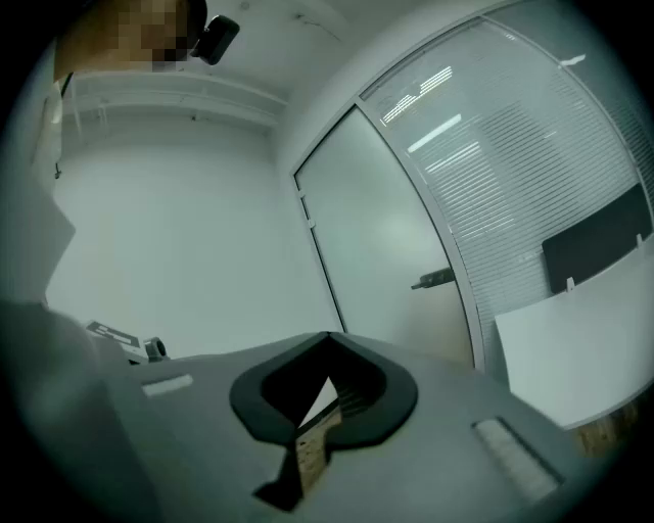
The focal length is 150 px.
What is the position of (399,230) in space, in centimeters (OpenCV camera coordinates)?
(39.1, -15.8, 80.7)

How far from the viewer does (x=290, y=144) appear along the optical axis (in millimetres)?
1455

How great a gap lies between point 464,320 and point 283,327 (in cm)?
117.9

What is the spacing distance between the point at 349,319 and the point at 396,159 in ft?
3.633

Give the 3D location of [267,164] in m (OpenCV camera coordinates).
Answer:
(-0.752, -1.149, 1.648)

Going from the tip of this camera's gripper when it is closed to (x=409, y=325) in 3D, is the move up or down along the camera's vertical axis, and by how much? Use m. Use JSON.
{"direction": "down", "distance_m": 0.332}

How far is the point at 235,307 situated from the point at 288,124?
6.718 feet

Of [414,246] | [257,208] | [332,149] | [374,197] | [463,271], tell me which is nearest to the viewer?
[463,271]

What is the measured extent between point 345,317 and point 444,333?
67.7cm

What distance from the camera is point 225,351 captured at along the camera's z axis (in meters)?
0.843

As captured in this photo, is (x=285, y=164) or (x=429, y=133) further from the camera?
(x=285, y=164)

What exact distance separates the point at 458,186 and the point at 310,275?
1211mm

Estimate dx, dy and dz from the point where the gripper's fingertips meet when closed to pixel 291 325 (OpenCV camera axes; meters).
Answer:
(-0.290, 0.484, 1.058)

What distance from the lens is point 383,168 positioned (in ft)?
2.688

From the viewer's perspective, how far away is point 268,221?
140.7 cm

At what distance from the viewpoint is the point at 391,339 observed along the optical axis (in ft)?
2.855

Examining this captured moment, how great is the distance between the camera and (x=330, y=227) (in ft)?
3.849

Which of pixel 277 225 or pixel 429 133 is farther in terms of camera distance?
pixel 277 225

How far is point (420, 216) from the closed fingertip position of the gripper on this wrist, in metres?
0.822

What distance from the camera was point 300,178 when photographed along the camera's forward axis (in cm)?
138.6

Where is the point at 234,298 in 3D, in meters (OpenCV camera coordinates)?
(-0.690, 0.295, 1.011)

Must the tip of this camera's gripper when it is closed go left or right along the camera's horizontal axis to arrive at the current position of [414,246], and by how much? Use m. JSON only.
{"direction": "right", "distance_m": 0.461}

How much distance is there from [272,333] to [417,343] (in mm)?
991

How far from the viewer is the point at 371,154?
86.1 cm

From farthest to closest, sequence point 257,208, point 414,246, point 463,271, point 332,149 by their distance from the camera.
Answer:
point 257,208 > point 332,149 > point 414,246 > point 463,271

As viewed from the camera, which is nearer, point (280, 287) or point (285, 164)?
point (280, 287)

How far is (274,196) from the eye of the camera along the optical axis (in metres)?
1.557
